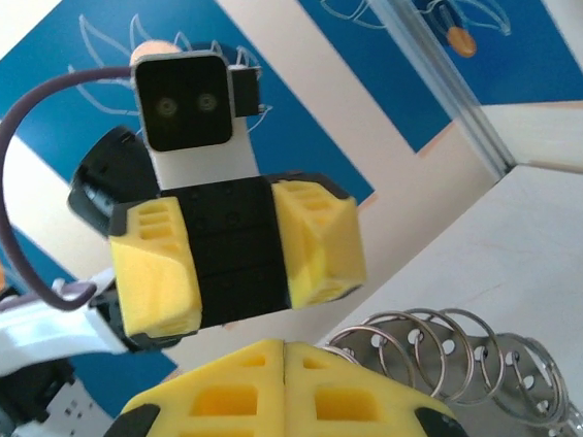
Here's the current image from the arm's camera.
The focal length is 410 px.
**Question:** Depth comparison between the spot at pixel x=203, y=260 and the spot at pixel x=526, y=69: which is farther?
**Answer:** spot at pixel x=526, y=69

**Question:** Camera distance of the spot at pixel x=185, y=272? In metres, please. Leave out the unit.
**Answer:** 0.118

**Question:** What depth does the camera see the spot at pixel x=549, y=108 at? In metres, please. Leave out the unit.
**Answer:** 0.619

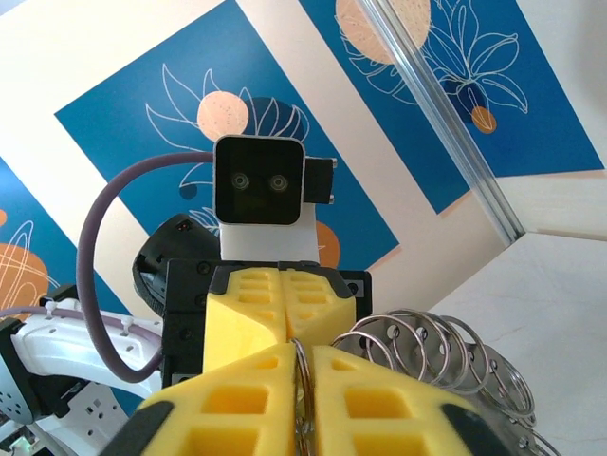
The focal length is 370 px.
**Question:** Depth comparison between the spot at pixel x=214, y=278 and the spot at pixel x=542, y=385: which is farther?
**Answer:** spot at pixel x=542, y=385

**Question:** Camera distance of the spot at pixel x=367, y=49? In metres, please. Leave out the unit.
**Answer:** 0.777

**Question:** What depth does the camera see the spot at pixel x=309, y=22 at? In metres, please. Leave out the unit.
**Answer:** 0.755

